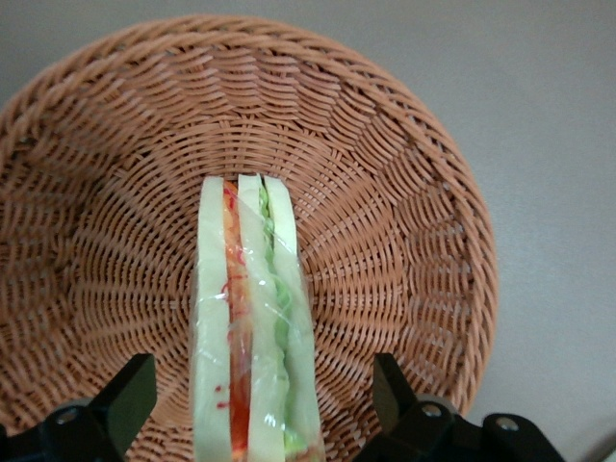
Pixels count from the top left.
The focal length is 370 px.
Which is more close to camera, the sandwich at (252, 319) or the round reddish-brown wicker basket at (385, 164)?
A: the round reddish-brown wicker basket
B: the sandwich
B
